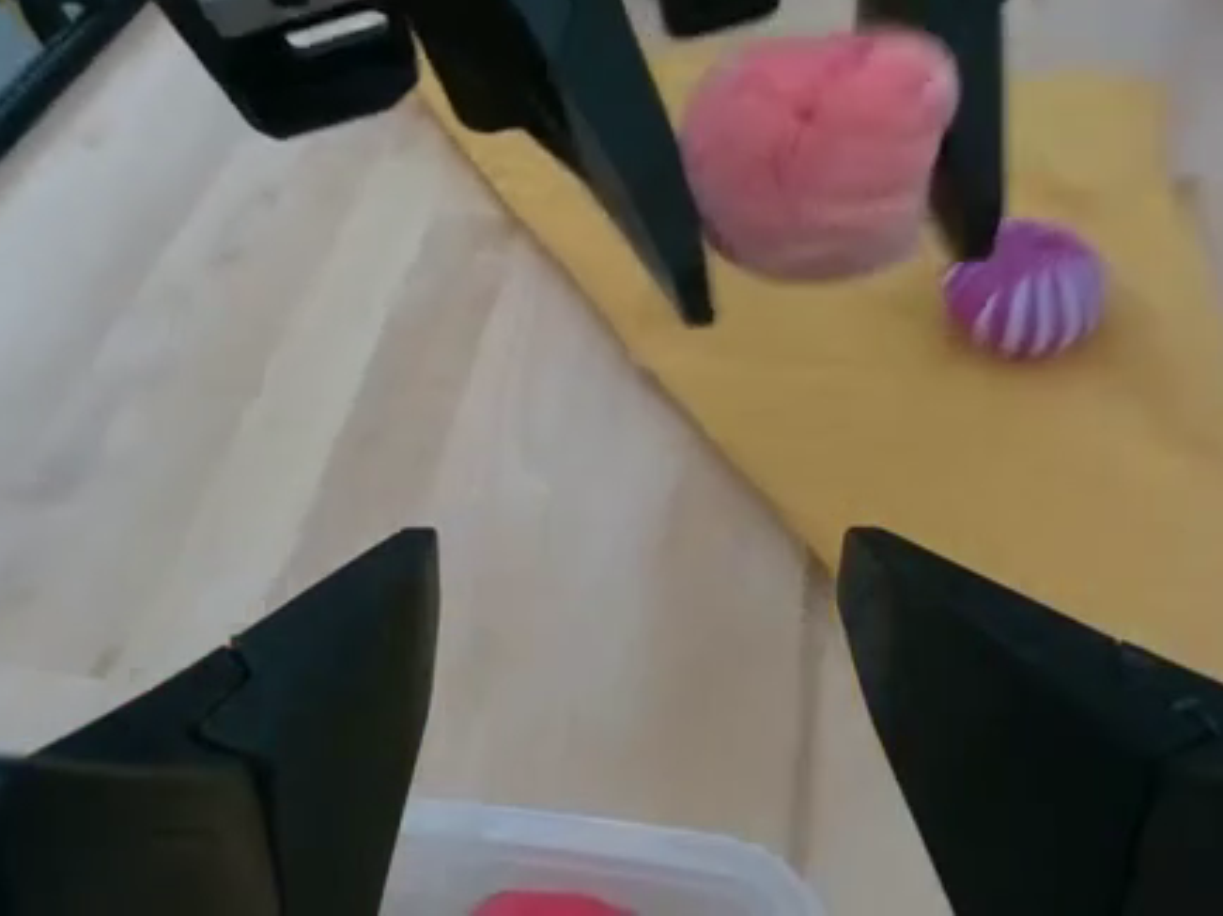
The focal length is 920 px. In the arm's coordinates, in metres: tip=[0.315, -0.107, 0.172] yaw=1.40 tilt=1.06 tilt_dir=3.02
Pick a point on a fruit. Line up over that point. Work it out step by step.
Fruit: at (818, 150)
Going straight down, the gripper lands at: (665, 867)
Error right in the picture: about 0.019 m
Error up in the picture: about 0.020 m
Picture right, in the arm's axes = (cos(yaw), sin(yaw)) = (cos(1.40), sin(1.40)) = (0.170, 0.985)
Picture up, in the arm's axes = (-sin(yaw), cos(yaw)) = (-0.985, 0.170)
Move = error right * picture right + error up * picture up = 0.019 * (0.170, 0.985) + 0.020 * (-0.985, 0.170) = (-0.016, 0.022) m
Target = tip + move = (0.315, -0.107) + (-0.016, 0.022) = (0.299, -0.085) m
Distance to move = sqrt((-0.016)^2 + 0.022^2) = 0.027 m
Lined up before the move (within 0.02 m)? 0.027 >= 0.02, so no
